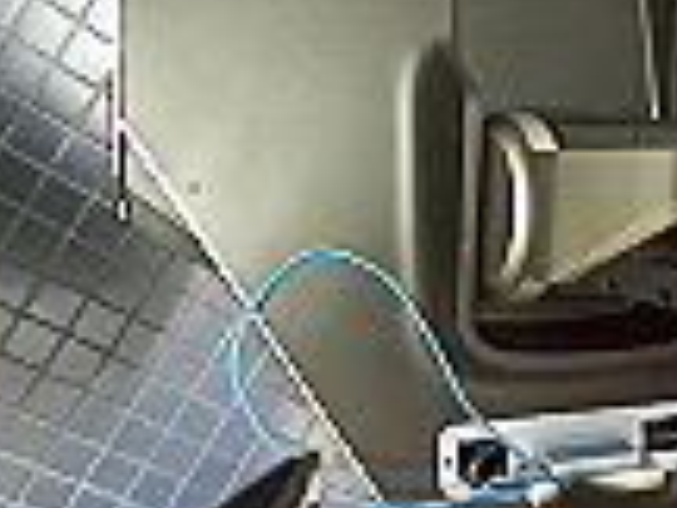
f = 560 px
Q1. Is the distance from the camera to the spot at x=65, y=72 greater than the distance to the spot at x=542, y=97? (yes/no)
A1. yes

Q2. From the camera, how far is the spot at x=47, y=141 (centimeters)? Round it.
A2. 65 centimetres

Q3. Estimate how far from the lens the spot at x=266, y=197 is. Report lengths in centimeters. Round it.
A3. 39 centimetres

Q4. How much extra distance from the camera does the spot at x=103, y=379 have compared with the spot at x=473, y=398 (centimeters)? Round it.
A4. 29 centimetres

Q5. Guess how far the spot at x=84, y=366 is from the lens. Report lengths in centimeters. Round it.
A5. 70 centimetres

